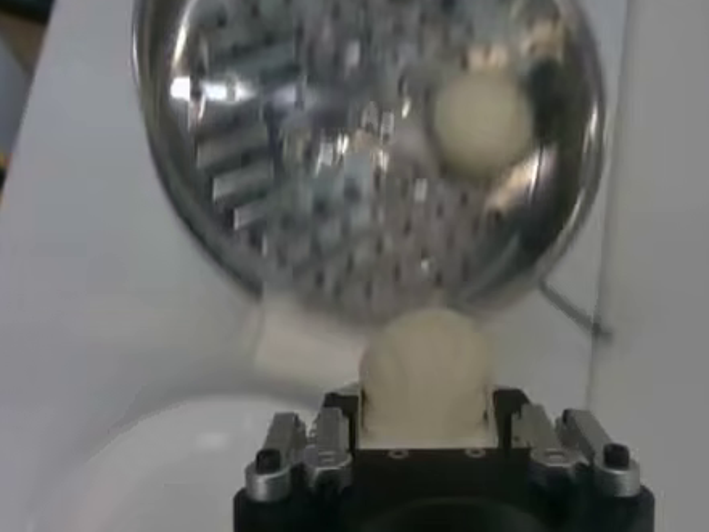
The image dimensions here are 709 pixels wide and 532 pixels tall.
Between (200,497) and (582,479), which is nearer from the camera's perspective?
(582,479)

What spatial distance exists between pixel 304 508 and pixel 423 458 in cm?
3.8

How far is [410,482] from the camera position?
14.7 cm

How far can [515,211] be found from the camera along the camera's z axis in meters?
0.381

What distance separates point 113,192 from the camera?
18.71 inches

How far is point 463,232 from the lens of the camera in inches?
15.53

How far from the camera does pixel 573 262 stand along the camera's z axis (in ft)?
1.899

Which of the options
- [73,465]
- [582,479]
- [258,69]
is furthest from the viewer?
[73,465]

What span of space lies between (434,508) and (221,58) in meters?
0.321

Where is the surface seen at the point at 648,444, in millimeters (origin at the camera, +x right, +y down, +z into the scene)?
(290, 176, 493)

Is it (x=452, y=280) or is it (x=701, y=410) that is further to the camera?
(x=701, y=410)

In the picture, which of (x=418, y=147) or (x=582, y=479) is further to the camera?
(x=418, y=147)

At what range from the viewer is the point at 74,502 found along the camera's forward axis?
0.429m

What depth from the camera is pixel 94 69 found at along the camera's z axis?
1.585ft

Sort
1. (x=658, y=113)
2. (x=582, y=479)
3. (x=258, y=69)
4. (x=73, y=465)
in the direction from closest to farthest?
(x=582, y=479), (x=258, y=69), (x=73, y=465), (x=658, y=113)

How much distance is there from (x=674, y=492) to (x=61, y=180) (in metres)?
0.608

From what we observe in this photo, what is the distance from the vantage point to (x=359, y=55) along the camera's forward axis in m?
0.388

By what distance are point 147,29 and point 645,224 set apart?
536 mm

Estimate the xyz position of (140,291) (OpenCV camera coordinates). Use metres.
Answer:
(-0.182, 0.022, 0.470)

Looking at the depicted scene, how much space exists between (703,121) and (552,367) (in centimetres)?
31.0

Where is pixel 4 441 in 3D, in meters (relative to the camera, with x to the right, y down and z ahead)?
(-0.275, 0.138, 0.435)

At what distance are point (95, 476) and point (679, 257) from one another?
0.579 m

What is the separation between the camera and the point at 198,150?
13.73 inches
